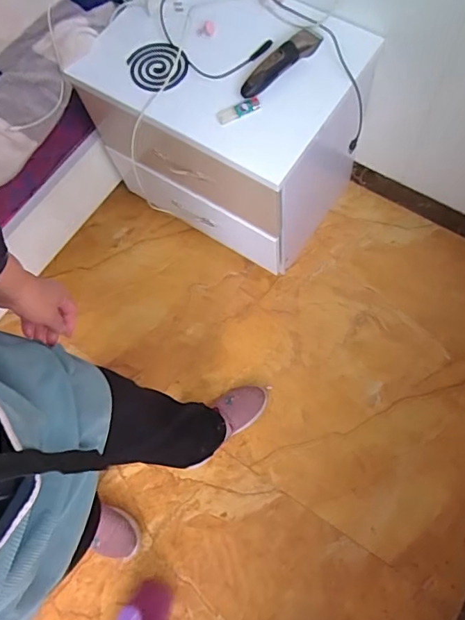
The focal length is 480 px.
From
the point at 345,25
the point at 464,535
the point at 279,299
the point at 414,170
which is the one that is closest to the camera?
the point at 345,25

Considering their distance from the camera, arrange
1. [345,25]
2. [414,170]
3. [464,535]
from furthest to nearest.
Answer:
[414,170], [464,535], [345,25]

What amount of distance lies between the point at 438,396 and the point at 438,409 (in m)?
0.028

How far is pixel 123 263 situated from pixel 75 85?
487 millimetres

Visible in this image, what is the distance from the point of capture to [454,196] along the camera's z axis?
1.079 metres

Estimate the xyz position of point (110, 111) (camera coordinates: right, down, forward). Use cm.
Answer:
(-23.3, -38.6, 94.0)

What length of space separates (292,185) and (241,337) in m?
0.406

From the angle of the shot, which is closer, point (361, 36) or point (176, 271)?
point (361, 36)

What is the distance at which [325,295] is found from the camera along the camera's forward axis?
3.917 feet

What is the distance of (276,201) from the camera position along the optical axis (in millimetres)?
848

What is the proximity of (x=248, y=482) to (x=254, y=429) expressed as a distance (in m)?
0.115

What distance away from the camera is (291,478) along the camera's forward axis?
42.46 inches

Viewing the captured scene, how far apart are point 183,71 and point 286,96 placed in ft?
0.683

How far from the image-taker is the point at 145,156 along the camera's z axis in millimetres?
1024

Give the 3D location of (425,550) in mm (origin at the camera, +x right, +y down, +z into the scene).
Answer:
(403, 499, 997)

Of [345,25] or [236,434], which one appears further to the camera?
[236,434]

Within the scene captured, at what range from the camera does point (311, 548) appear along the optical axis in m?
1.024

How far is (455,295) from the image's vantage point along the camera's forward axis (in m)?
1.133

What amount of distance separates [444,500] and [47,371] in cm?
85.8

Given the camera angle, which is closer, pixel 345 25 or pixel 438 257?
pixel 345 25

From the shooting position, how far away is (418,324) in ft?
3.706

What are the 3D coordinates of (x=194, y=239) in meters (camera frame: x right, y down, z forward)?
(-0.097, -0.185, 1.264)

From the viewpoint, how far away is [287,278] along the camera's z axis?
122.3 centimetres
